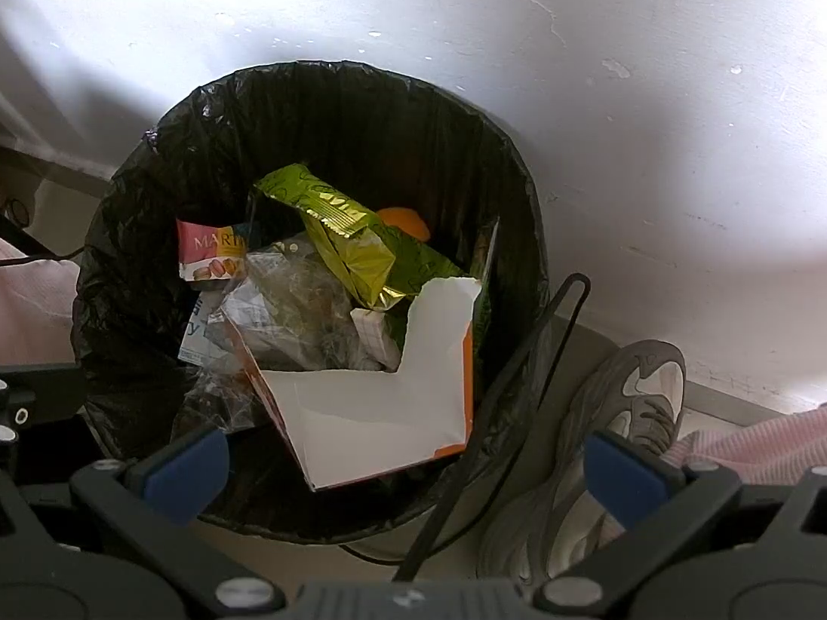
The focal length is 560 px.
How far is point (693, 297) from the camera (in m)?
0.38
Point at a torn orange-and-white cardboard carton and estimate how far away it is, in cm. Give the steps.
Position in the image: (352, 426)
Endpoints: (269, 411), (471, 361)
Apparent span = sqrt((471 - 269)^2 + (411 - 361)^2) = 208 px
True span: about 9.7 cm
Depth = focal length * true span / apparent span = 560 * 9.7 / 208 = 26.1 cm
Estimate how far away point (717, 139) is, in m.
0.25
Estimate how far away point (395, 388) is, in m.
0.29
